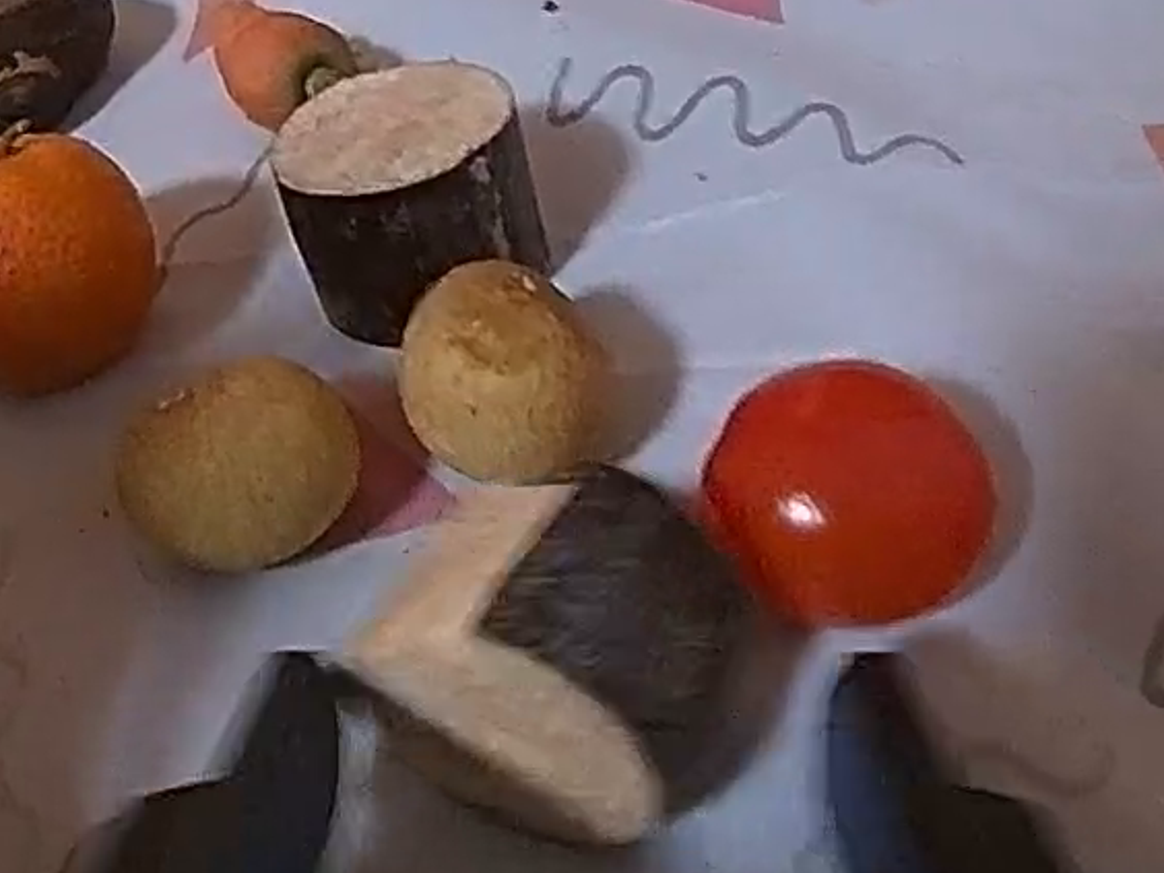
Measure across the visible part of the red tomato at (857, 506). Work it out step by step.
Real span ≈ 3.0 cm
Edges: (771, 377), (929, 614)
Span in the image = √((929 - 771)² + (614 - 377)²) = 285 px
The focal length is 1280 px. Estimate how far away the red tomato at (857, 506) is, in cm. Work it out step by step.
Depth = focal length · real span / span in the image = 1280 · 3.0 / 285 = 13.5 cm
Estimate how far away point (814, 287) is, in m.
0.171
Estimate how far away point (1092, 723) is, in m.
0.121
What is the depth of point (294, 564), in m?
0.151
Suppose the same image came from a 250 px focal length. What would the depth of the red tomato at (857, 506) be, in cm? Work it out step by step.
Depth = focal length · real span / span in the image = 250 · 3.0 / 285 = 2.6 cm
